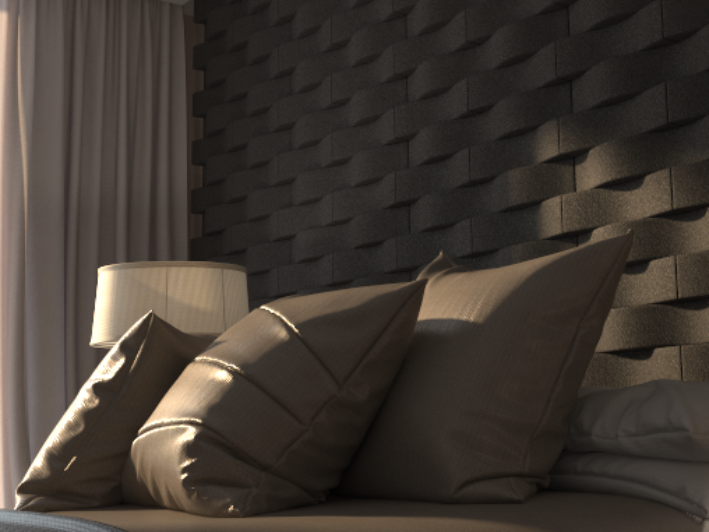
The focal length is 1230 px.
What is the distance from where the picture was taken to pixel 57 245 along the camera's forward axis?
4.86 metres

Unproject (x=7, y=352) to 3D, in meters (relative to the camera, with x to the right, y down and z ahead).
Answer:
(-1.20, 0.30, 4.69)

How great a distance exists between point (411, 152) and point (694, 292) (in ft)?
4.40

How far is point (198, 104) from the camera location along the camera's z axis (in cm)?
515

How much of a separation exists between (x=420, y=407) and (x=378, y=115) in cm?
183

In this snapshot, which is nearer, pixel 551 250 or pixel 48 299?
pixel 551 250

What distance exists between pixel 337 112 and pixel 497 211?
104 cm

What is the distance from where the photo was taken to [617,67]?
9.32 ft

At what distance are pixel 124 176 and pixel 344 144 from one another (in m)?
1.31

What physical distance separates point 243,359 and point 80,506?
0.53m

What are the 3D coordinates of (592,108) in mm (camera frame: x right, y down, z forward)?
(577, -385, 2955)

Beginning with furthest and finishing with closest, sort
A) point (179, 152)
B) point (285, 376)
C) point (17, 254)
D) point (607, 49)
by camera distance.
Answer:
point (179, 152)
point (17, 254)
point (607, 49)
point (285, 376)

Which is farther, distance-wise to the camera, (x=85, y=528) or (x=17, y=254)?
(x=17, y=254)

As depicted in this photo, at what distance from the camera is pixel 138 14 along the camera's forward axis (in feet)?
17.2

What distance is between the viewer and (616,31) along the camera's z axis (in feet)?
9.54

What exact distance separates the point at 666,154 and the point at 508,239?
63 centimetres

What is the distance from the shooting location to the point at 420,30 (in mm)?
3651

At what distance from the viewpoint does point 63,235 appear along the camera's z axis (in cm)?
489

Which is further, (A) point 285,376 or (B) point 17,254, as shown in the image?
(B) point 17,254

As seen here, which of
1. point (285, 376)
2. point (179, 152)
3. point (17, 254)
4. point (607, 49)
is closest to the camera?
point (285, 376)

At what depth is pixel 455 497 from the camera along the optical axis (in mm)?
2071

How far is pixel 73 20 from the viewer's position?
5.09 m

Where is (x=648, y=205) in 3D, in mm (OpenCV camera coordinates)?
(668, -135, 2759)
